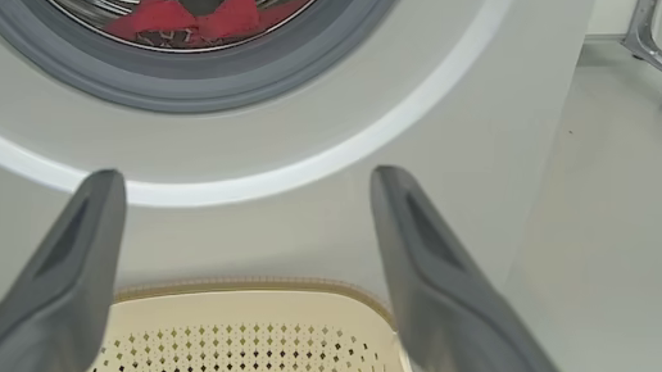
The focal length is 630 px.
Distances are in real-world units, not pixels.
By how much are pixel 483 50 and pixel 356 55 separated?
0.088 metres

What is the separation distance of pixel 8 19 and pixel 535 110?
0.378m

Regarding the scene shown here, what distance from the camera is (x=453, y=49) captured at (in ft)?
1.492

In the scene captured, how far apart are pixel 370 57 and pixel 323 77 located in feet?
0.117

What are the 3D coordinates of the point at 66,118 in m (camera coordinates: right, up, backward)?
(-0.187, 0.047, -0.422)

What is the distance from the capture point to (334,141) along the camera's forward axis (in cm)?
48.6

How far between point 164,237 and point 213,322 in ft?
0.300

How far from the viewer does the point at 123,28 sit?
1.376 ft

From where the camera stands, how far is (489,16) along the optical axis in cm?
43.7

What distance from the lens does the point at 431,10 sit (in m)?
0.436

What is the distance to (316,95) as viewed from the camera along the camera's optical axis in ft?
1.496

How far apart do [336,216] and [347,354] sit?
0.124 m

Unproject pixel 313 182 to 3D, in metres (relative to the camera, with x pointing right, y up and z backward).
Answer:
(-0.013, 0.003, -0.489)

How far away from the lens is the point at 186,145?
1.505 ft

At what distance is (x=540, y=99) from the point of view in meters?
0.476

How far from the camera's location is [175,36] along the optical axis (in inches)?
17.35

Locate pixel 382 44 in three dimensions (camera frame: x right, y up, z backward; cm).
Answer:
(3.7, 10.1, -44.4)
